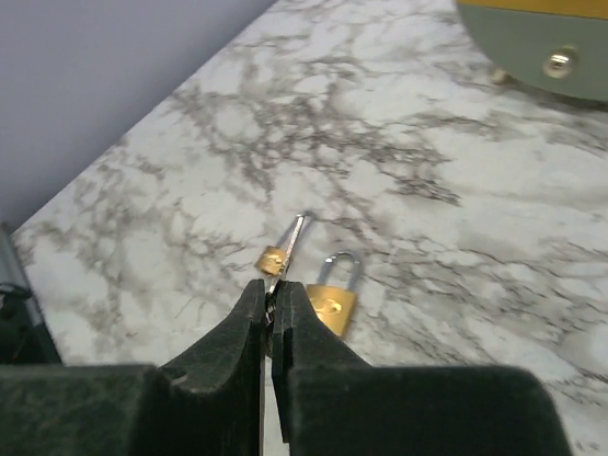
Where along the depth axis is pixel <23, 196>, counting from the camera? Tell me briefly.
Pixel <23, 196> sits 69.5 cm from the camera.
So how far away from us is pixel <162, 316> in this picture? Tell me briefly.
Measured from the camera, pixel <162, 316> is 44.3 cm away.
From the viewpoint of this shot, is pixel <344, 61> under 110 cm away? Answer yes or no.
Yes.
